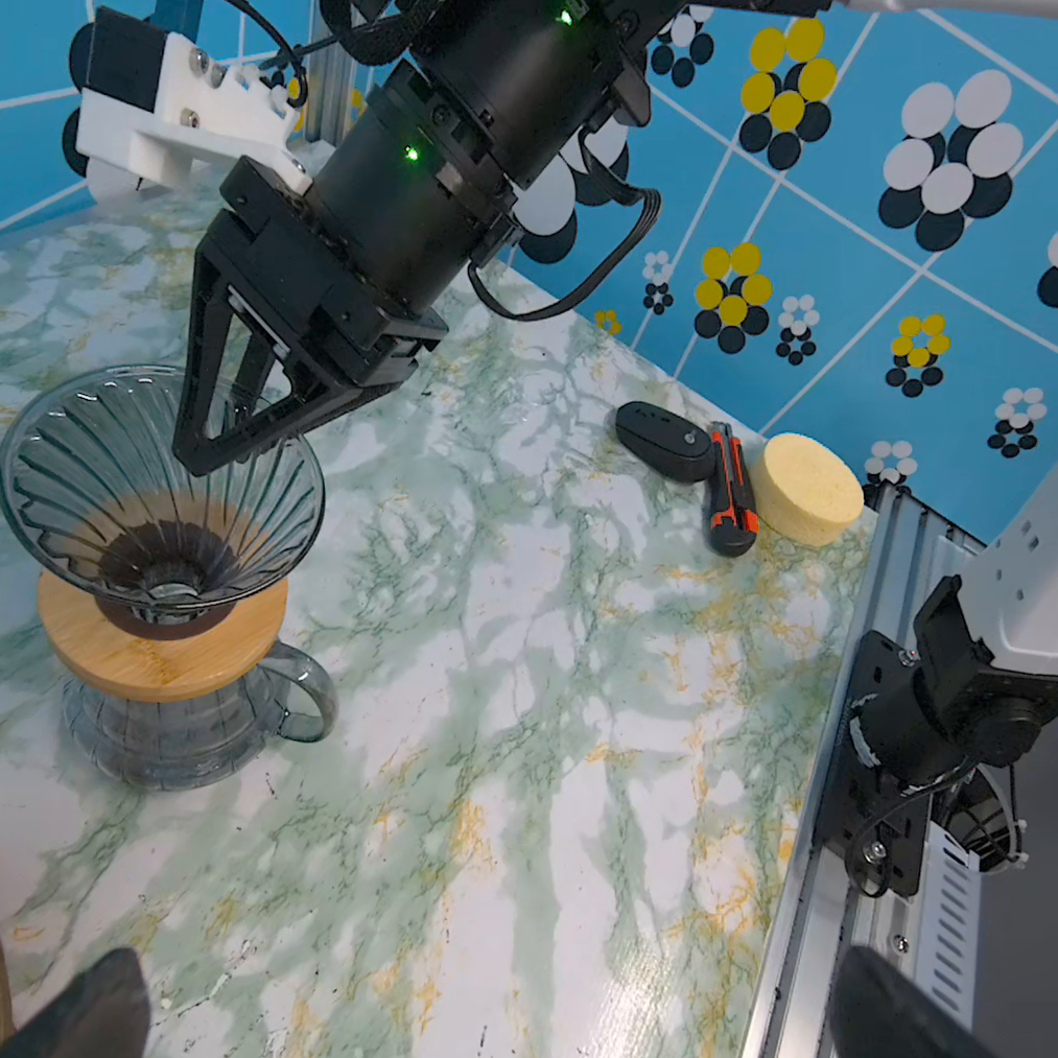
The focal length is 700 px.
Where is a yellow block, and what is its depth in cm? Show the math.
Pixel: (807, 488)
Opposite edges: (756, 457), (848, 525)
Apparent size = sqrt((848 - 756)^2 + (525 - 457)^2) = 114 px
Actual size: about 9.5 cm
Distance from the camera = focal length * actual size / apparent size = 700 * 9.5 / 114 = 58.3 cm
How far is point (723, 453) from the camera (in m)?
0.640
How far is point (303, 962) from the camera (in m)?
0.336
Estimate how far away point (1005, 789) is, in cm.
46.8
